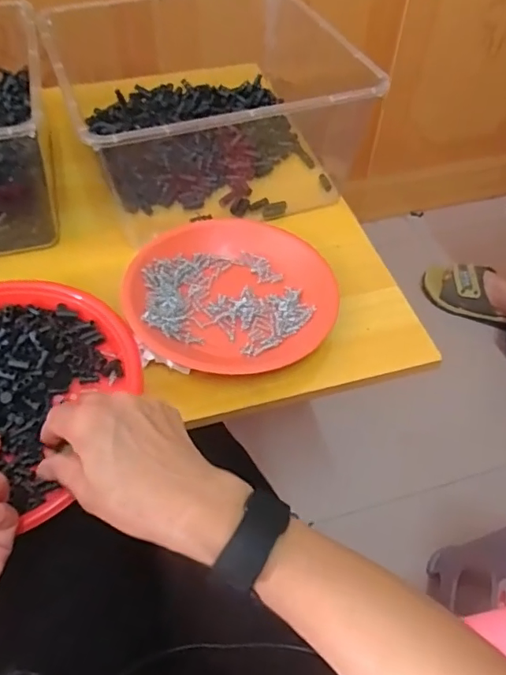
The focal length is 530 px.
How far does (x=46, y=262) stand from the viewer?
575mm

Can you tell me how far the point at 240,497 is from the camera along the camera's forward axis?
0.299 metres

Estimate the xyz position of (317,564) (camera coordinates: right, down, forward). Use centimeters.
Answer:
(3.4, 12.0, 28.0)

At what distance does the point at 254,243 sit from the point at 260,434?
0.490 metres

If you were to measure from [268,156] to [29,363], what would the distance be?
391 mm

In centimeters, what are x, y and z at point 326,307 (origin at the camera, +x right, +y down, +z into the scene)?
(6.9, -2.8, 49.4)

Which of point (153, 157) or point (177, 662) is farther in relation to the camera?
point (153, 157)

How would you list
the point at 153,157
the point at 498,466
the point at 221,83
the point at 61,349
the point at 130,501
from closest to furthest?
the point at 130,501
the point at 61,349
the point at 153,157
the point at 221,83
the point at 498,466

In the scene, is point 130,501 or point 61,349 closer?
point 130,501

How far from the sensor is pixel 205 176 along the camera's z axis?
63.1 cm

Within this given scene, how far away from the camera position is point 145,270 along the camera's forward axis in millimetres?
510

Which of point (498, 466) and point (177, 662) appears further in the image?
point (498, 466)

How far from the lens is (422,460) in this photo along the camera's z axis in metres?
1.005

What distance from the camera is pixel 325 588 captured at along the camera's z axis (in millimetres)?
278

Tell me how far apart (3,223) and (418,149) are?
40.80 inches

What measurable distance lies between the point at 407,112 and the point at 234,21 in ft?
1.451

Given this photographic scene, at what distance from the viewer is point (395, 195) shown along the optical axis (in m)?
1.344

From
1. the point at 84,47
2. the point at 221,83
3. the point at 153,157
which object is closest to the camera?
the point at 153,157

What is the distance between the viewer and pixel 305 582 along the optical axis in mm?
278

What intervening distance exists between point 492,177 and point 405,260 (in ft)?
1.120

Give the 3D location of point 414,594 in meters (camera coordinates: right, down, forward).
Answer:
(0.083, 0.133, 0.274)

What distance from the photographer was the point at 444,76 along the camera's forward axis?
44.61 inches

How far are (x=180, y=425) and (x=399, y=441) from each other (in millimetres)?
759
